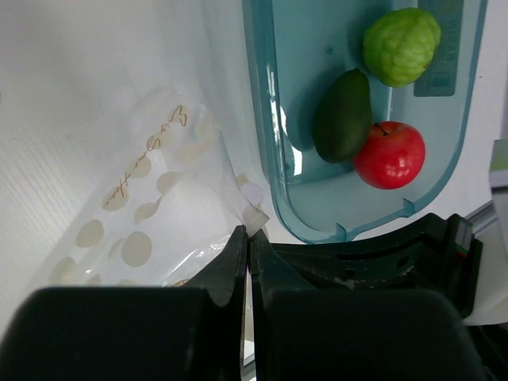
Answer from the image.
In a NumPy image array indexed as img[row, col] with row 0 at the top, is the row index of the lime-green round fruit at (401, 43) larger than that of the red apple? Answer: no
Would a gripper entering from the right border of the photo reach the red apple sooner than one entering from the left border? Answer: yes
Which half of the photo should I crop off to keep the red apple, right or left? Answer: left
